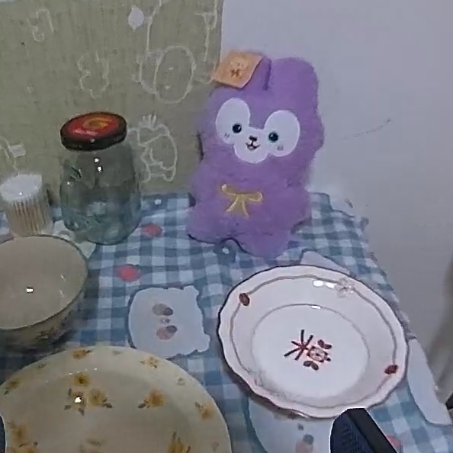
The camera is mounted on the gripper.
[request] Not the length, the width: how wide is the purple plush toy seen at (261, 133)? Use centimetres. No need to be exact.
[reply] 12 centimetres.
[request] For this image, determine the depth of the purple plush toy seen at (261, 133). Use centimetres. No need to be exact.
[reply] 46 centimetres.
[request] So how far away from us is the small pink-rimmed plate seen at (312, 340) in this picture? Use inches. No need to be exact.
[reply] 17 inches.
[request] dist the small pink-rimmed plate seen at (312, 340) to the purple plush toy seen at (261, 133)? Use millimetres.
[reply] 215 millimetres.
